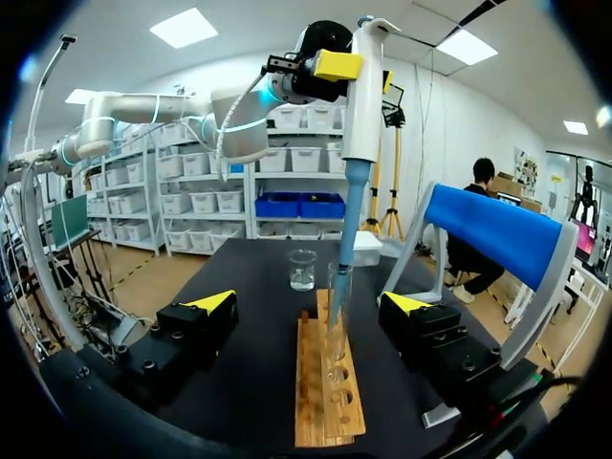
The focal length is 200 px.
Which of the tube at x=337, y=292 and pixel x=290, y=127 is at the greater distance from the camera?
Pixel x=290, y=127.

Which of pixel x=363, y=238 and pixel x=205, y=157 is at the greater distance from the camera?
Pixel x=205, y=157.

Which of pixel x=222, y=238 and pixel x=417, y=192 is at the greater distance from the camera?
Pixel x=417, y=192.

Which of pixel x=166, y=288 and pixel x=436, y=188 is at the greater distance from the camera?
Pixel x=166, y=288.

